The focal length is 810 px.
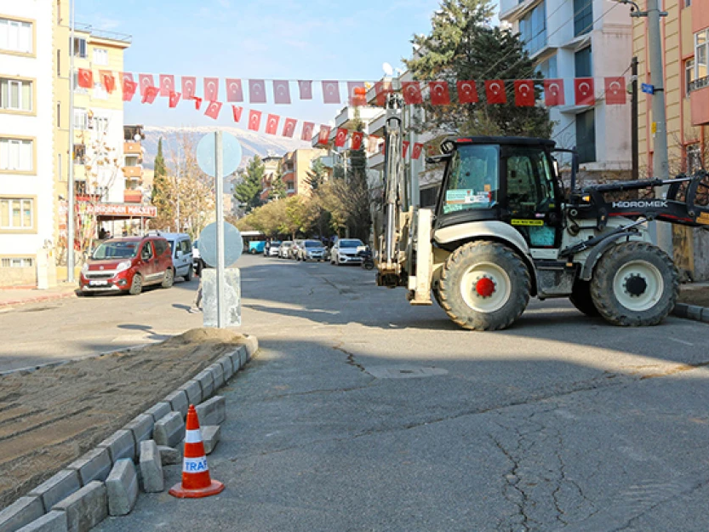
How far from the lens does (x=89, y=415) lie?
21.7 ft

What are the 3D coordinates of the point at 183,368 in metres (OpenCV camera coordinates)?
(-1.88, 1.13, 8.86)

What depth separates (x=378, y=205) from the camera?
15312 millimetres

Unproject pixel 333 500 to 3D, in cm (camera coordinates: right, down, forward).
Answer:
(-13, 144, 494)

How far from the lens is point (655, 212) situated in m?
13.3

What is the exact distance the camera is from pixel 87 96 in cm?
5951

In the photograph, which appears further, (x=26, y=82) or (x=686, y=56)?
(x=26, y=82)

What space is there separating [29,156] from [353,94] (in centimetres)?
2234

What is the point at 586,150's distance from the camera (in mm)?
38018

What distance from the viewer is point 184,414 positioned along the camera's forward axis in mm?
6951

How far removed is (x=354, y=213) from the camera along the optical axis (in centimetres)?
6070

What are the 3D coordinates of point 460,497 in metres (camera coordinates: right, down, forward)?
(0.65, 1.41, 4.95)

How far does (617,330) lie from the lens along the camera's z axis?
1230 centimetres

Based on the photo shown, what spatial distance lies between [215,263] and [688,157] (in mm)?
21851

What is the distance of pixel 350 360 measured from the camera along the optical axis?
33.6 feet

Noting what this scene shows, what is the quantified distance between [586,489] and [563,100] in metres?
20.6

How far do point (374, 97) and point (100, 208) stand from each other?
27.9m

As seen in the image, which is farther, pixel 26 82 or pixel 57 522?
pixel 26 82

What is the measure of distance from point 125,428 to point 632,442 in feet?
12.4

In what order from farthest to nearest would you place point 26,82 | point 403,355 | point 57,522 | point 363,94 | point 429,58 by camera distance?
point 429,58, point 26,82, point 363,94, point 403,355, point 57,522

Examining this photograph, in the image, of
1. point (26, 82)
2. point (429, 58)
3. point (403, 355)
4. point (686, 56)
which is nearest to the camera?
point (403, 355)

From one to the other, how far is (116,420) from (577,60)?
35.8 m

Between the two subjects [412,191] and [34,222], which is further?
[34,222]
